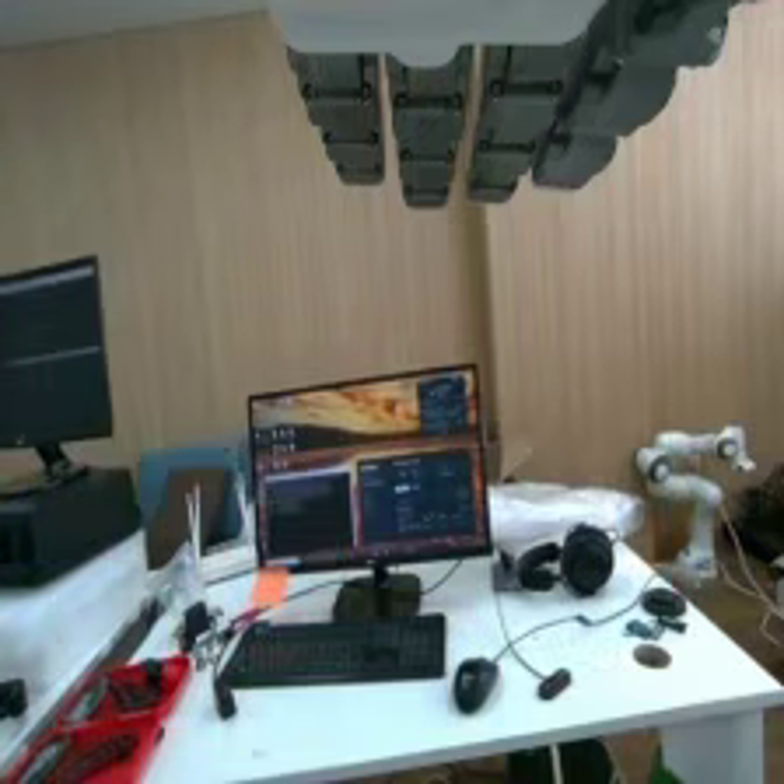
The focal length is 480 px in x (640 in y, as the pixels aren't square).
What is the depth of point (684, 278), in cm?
264.3
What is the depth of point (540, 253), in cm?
254.0
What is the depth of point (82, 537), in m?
1.146
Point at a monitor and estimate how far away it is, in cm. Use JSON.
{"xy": [376, 470], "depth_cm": 109.5}
